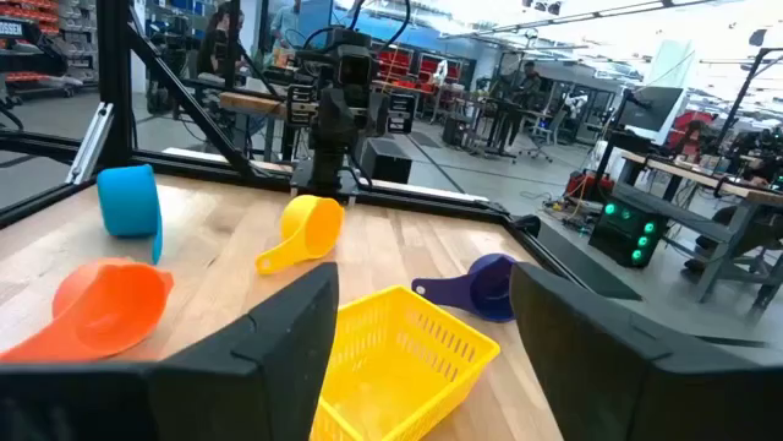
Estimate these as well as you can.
| the yellow measuring cup at (313,213) camera range | 49.3 centimeters |
| remaining end effector advance to the orange measuring cup at (113,293) | 16.8 centimeters |
| the orange measuring cup at (113,293) lateral side vs the fingertips | left |
| the yellow measuring cup at (313,213) L/R of the fingertips | left |
| the orange measuring cup at (113,293) up/down offset (gripper frame) | down 10.5 centimeters |
| fingertips → the basket at (409,359) | 28.0 centimeters |
